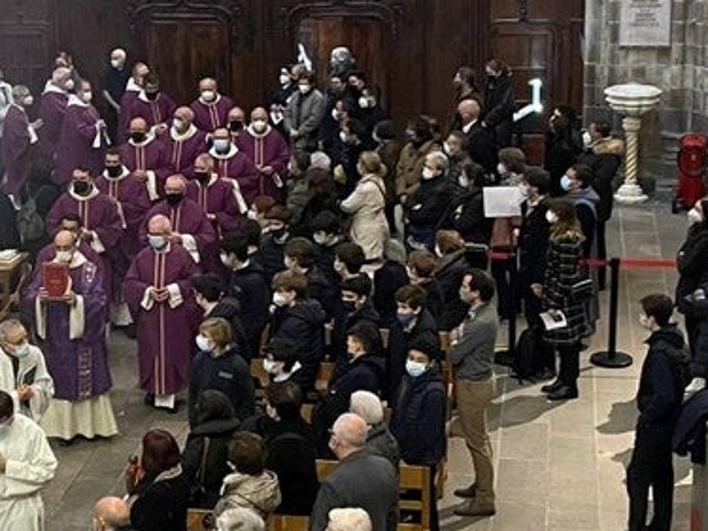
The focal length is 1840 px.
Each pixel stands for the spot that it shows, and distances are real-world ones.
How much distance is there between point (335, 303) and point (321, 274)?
319 mm

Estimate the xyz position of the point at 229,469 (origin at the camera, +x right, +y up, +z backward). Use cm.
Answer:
(-67, -109, -991)

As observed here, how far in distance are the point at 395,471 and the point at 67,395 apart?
4.40m

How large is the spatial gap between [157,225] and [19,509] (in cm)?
394

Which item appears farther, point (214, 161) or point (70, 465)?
point (214, 161)

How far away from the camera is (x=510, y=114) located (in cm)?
1843

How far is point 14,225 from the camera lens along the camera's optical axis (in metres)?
16.7

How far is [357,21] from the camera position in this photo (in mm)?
21829

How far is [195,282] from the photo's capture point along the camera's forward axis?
13213 millimetres

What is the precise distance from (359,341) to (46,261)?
339 centimetres

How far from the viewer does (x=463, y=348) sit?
12023 mm

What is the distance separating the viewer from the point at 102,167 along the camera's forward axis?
17.4 meters

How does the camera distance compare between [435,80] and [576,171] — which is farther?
[435,80]

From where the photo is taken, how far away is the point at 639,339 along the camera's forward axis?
51.1 feet

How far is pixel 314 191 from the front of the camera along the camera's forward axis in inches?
579

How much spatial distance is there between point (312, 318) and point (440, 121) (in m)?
10.6

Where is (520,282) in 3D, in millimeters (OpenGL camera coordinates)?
(1305, -130, -15013)

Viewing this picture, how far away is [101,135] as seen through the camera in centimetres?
1787

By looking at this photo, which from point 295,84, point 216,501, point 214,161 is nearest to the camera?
point 216,501

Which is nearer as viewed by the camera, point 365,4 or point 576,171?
point 576,171

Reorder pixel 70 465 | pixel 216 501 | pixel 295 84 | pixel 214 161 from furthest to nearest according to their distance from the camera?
pixel 295 84
pixel 214 161
pixel 70 465
pixel 216 501

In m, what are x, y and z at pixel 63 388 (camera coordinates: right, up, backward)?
(-2.12, -0.90, -13.36)

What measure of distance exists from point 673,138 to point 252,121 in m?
5.25
